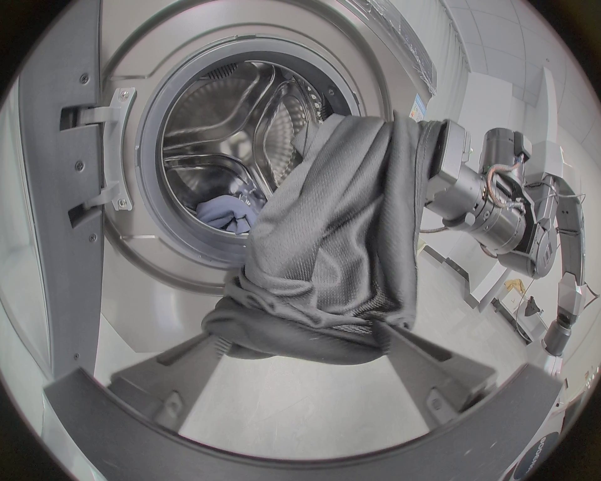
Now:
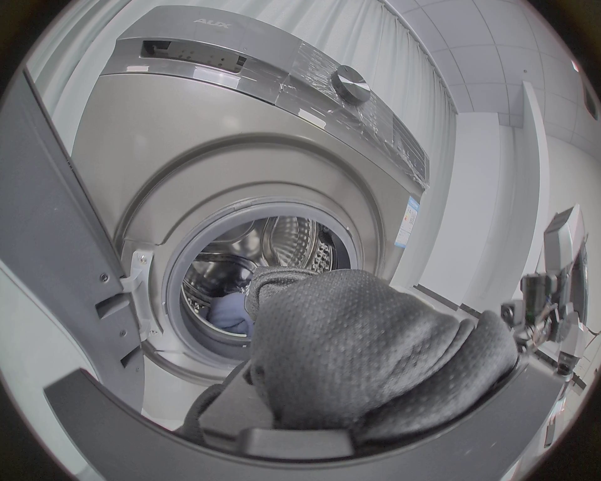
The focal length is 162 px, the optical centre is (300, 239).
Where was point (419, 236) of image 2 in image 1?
hidden
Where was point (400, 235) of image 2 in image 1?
hidden
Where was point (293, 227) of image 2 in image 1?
[287, 134]
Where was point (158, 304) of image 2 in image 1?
[131, 158]
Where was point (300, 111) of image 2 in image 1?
out of view
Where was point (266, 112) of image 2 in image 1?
out of view
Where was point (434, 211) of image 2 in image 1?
hidden
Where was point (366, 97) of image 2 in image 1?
out of view
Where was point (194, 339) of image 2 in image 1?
[171, 215]
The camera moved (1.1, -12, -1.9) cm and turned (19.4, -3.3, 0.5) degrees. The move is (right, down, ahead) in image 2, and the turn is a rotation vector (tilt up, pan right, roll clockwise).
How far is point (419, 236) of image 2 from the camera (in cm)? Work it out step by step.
In image 1: hidden, so can't triangulate
Estimated depth ≈ 151.5 cm
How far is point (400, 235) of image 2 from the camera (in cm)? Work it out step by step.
In image 1: hidden, so can't triangulate
Estimated depth ≈ 31.7 cm
